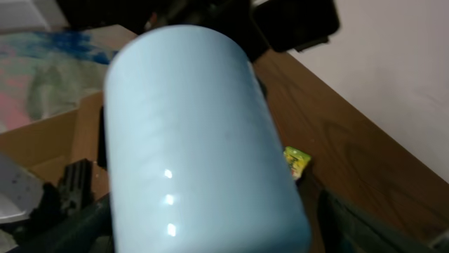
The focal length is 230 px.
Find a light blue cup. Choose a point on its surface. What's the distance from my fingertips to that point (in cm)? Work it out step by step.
Where the fingertips would meet: at (221, 209), depth ≈ 9.5 cm
Light blue cup: at (206, 197), depth ≈ 6.1 cm
Forward = object depth − fingertip depth = 6.1 − 9.5 = -3.4 cm
Right of the fingertips ≈ -0.4 cm
Down from the fingertips ≈ -1.6 cm
Straight-line distance = √(forward² + right² + down²) = √((-3.4)² + (-0.4)² + (-1.6)²) = 3.8 cm
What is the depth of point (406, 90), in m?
0.464
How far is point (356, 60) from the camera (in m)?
0.563
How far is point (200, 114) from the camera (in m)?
0.072
